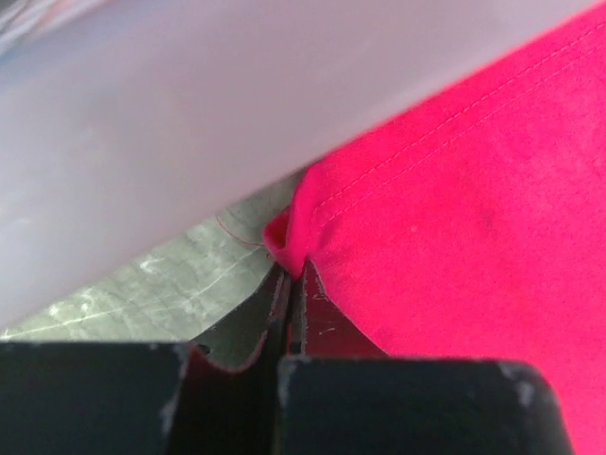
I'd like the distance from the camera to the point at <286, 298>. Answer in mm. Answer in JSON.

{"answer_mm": 107}

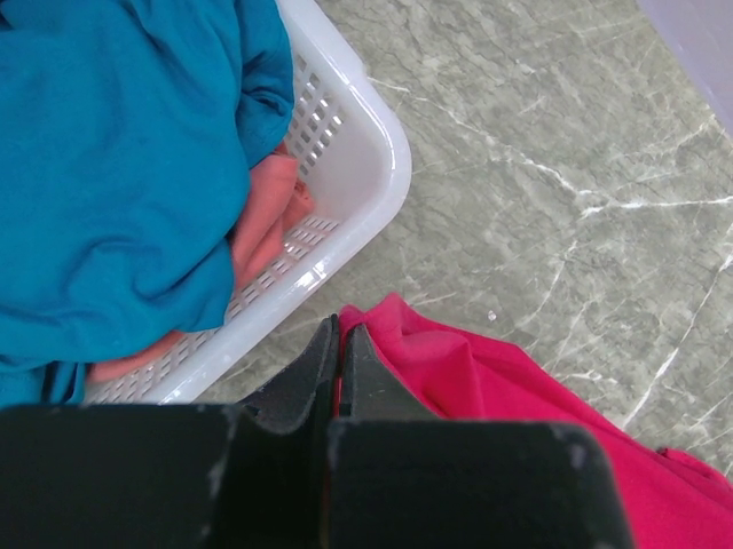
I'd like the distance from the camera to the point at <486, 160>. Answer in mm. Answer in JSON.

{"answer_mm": 335}

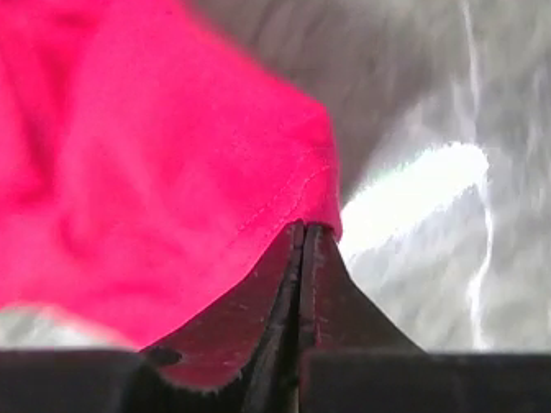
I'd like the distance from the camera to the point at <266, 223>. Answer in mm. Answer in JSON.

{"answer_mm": 212}

